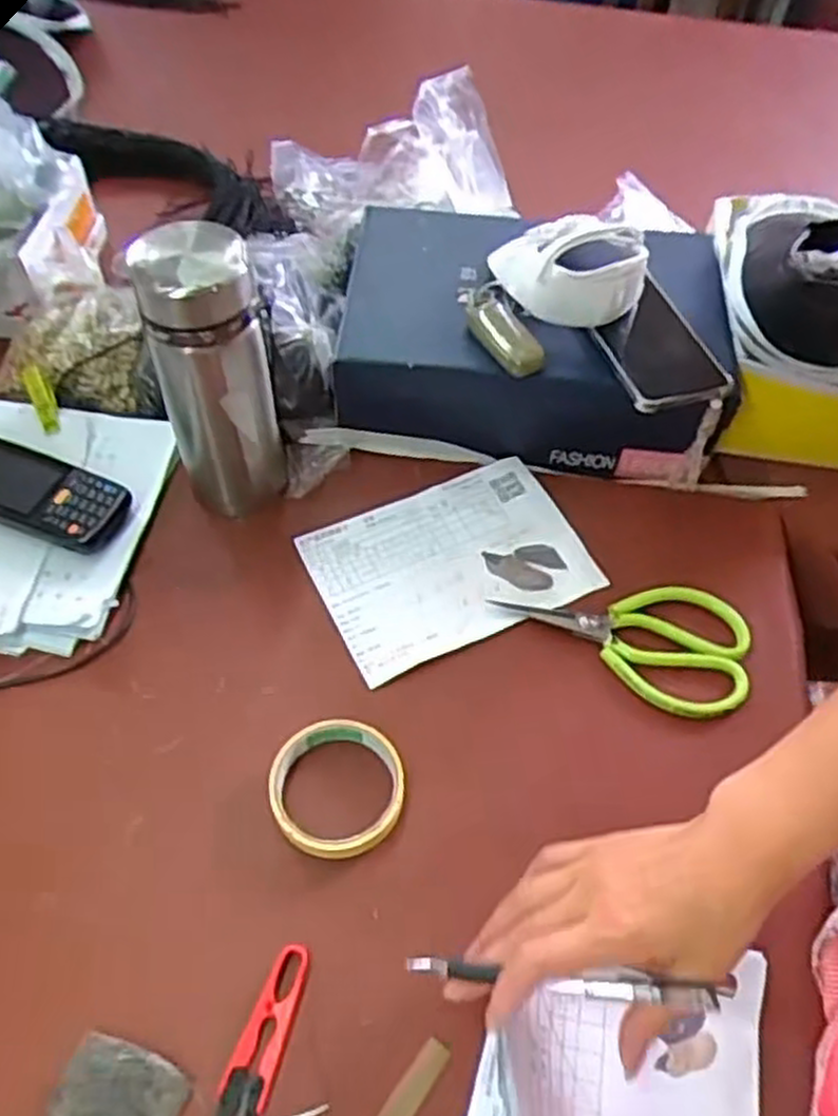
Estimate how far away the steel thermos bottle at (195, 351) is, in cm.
64.3
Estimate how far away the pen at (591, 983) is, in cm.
44.0
